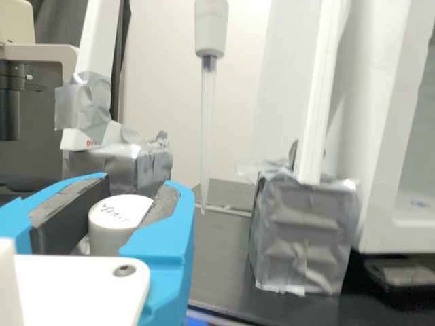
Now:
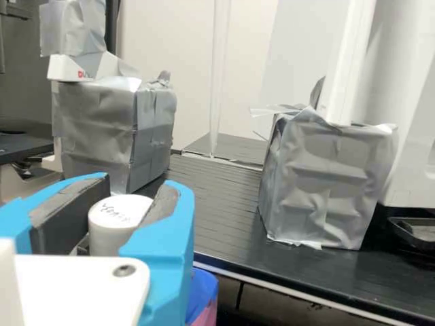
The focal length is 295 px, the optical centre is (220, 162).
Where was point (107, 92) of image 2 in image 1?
[111, 157]
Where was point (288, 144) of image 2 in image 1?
[268, 200]
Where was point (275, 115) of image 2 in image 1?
[258, 172]
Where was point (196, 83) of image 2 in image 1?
[192, 130]
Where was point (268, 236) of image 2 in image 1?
[256, 285]
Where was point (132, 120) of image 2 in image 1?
[133, 180]
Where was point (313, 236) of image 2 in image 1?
[297, 282]
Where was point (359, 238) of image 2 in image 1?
[339, 282]
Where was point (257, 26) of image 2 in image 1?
[246, 78]
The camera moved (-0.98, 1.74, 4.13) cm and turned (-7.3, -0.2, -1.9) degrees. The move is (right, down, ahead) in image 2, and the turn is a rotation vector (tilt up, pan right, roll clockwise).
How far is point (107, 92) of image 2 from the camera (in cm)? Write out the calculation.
Same point in image 1: (111, 157)
Lens distortion: small
Without the rotation = (111, 157) rotated by (7.3, 0.2, 1.9) degrees = (112, 116)
Disparity in y = 116 - 92 = 24 px
Pixels from centre = 116 - 162 = -46 px
Depth = (focal length × move down - pixels from centre × move ahead) / disparity = (295 × 1.74 - (-46) × 4.13) / 24 = (513.3 - (-189.98)) / 24 = 703.28 / 24 = 29.3 cm
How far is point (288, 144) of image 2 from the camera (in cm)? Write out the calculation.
Same point in image 1: (268, 200)
Lens distortion: small
Without the rotation = (268, 200) rotated by (7.3, 0.2, 1.9) degrees = (268, 164)
Disparity in x = 268 - 288 = -20 px
Pixels from centre = 268 - 220 = 48 px
Depth = (focal length × move right - pixels from centre × move ahead) / disparity = (295 × (-0.98) - 48 × 4.13) / (-20) = (-289.1 - 198.24) / (-20) = -487.34 / (-20) = 24.4 cm
